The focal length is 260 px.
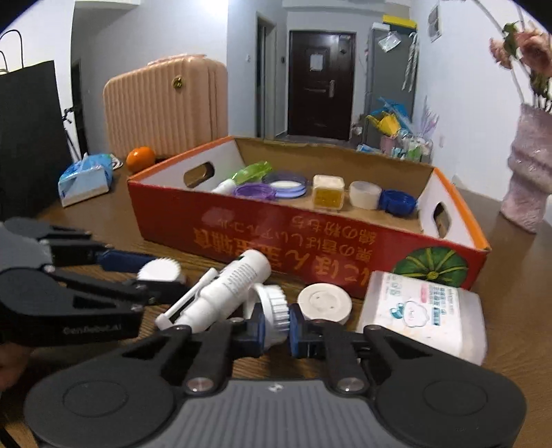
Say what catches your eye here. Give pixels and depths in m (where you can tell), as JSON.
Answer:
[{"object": "clear plastic container", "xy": [424, 312]}, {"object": "flat white disc", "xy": [324, 305], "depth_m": 0.178}, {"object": "tissue pack", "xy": [85, 179], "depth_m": 0.350}, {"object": "white ridged lid", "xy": [273, 312], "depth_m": 0.129}]

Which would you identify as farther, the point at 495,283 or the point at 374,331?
the point at 495,283

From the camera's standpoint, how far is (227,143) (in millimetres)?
372

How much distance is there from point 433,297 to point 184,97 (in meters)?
0.512

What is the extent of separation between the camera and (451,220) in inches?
8.28

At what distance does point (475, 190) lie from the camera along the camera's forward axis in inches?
34.73

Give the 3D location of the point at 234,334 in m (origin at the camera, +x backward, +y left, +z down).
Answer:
(-0.095, 0.017, 0.033)

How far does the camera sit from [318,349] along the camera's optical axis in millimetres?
91

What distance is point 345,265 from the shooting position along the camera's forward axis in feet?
0.592

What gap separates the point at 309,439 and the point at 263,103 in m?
3.898

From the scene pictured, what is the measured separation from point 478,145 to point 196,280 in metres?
1.299

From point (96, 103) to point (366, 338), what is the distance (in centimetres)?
447.2

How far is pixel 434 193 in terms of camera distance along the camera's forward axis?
0.278 meters

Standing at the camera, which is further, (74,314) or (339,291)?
(339,291)

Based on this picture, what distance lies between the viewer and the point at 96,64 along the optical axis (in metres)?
2.329

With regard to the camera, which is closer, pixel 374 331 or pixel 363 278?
pixel 374 331

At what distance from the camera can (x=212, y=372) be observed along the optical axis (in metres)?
0.061

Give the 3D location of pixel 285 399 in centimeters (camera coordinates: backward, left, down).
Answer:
(-5.1, -0.2, 3.4)
